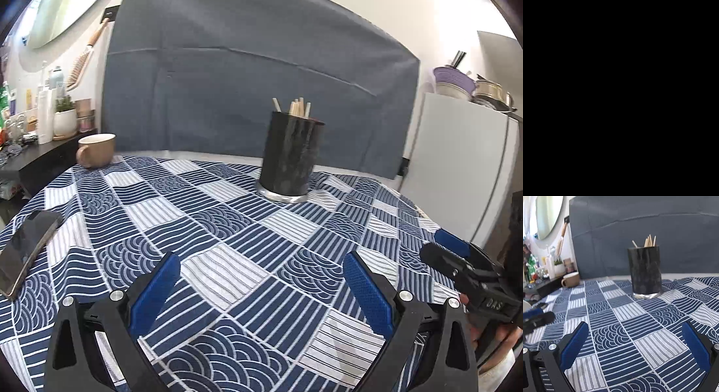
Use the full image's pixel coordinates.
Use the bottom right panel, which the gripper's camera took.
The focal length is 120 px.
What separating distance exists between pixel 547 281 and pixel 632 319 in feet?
2.06

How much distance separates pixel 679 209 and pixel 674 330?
0.55m

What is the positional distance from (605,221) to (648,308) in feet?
1.78

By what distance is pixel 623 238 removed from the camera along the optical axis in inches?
22.53

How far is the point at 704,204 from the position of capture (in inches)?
12.84

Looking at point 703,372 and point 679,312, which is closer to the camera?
point 703,372

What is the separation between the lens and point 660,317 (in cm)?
26.5

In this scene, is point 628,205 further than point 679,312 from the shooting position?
Yes

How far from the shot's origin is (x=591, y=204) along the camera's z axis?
1.799 feet

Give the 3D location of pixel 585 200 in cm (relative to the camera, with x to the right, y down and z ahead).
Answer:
(-25.1, -59.8, 54.7)

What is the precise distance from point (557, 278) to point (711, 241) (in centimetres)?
89.5

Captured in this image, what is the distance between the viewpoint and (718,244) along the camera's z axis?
1.265 ft

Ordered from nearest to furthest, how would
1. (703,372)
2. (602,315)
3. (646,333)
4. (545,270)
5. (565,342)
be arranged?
1. (565,342)
2. (703,372)
3. (646,333)
4. (602,315)
5. (545,270)

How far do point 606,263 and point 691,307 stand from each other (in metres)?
0.54

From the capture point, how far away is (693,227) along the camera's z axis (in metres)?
0.41

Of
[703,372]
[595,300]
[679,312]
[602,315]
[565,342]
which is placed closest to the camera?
[565,342]

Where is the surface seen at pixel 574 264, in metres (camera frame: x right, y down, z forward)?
(-0.343, -0.210, 0.784)

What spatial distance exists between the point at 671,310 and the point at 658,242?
1.262 ft

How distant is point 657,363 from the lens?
0.15 meters

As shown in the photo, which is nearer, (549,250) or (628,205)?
(628,205)

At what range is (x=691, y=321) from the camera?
0.741ft

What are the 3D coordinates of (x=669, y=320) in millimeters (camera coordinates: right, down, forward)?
(110, 63, 245)

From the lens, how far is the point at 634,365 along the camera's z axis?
0.16 meters
